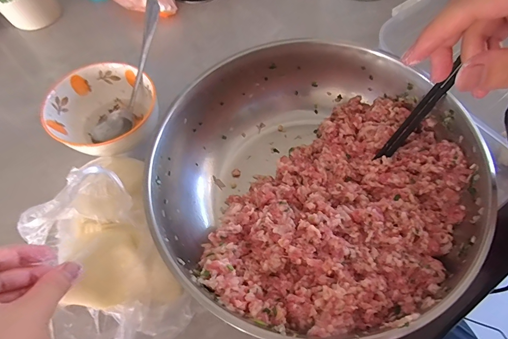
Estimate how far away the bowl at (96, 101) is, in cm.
35.7
